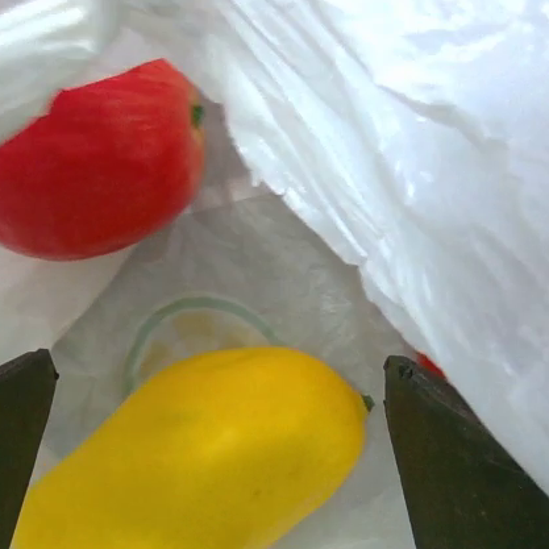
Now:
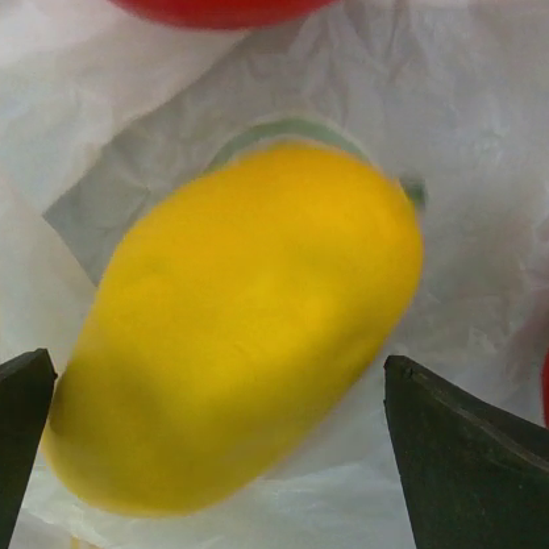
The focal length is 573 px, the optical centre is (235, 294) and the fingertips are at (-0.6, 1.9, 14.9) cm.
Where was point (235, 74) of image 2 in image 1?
[133, 278]
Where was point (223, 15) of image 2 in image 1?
[103, 244]
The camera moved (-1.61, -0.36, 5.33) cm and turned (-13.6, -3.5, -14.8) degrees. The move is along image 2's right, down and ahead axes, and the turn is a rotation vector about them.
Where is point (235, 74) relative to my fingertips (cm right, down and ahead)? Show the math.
In image 1: (133, 278)
Lens distortion: small
Without the rotation = (133, 278) rotated by (13.6, 3.5, 14.8) degrees = (191, 118)
Parallax in x = 191 - 235 = -44 px
Pixels from centre = 191 - 235 = -44 px
Depth = (focal length × move right - pixels from centre × move ahead) / parallax = (573 × (-1.61) - (-44) × 5.33) / (-44) = (-922.53 - (-234.52)) / (-44) = -688.01 / (-44) = 15.6 cm
Right of the camera = (x - centre x) × depth / focal length = (235 - 235) × 15.6 / 573 = 0.0 cm
Down from the camera = (y - centre y) × depth / focal length = (74 - 294) × 15.6 / 573 = -6.0 cm
From the fingertips = (right, down, depth) - fingertips = (0.0, -6.0, 15.6) - (-0.6, 1.9, 14.9) = (0.6, -7.9, 0.7) cm
Would closing now pinch that exact spot? no
